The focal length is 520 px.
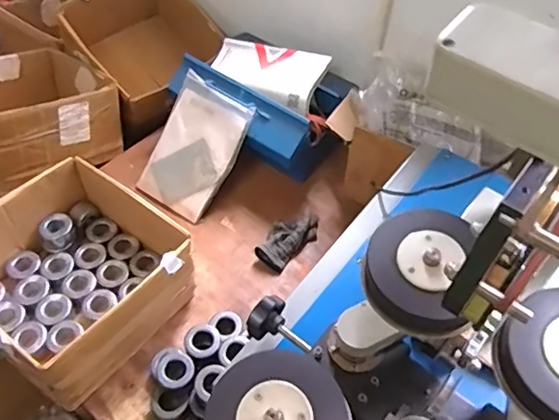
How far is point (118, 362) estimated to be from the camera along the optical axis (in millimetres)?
875

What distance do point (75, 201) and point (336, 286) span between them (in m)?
0.565

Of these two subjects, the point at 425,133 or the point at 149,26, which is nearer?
the point at 425,133

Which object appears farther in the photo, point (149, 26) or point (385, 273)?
point (149, 26)

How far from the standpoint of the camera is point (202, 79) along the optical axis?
3.677ft

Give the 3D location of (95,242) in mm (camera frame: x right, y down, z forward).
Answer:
(-364, 64, 1028)

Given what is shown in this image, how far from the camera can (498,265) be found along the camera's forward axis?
472 millimetres

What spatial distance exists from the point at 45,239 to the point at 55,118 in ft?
0.845

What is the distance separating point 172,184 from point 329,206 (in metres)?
0.354

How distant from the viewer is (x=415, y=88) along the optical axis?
3.242 feet

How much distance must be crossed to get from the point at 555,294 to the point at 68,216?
851 mm

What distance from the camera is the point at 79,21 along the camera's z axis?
1330 mm

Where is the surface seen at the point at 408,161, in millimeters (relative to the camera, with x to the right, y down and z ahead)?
(225, -84, 922)

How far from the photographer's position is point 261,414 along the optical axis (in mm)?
485

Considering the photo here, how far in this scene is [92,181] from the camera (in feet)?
3.413

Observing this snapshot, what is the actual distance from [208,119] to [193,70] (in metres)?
0.114

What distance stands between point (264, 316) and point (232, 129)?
0.514 meters

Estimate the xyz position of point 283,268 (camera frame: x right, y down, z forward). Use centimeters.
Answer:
(0.8, 11.9, 106.9)

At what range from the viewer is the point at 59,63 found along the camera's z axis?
1334mm

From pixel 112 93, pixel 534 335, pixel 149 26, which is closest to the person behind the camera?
pixel 534 335

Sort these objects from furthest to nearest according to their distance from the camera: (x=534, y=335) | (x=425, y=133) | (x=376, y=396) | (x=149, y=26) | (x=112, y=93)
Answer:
(x=149, y=26) > (x=112, y=93) > (x=425, y=133) > (x=376, y=396) > (x=534, y=335)

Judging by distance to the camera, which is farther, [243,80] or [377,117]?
[243,80]

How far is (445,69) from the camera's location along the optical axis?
9.88 inches
